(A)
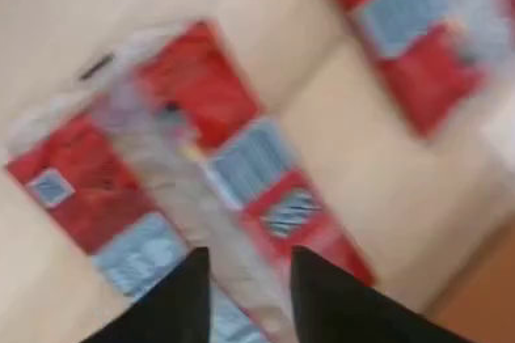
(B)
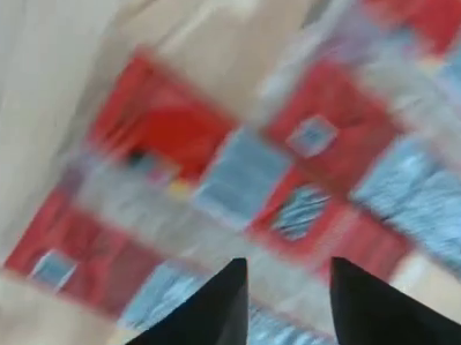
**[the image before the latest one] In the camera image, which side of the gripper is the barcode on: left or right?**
Right.

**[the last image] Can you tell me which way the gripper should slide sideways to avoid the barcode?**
Right.

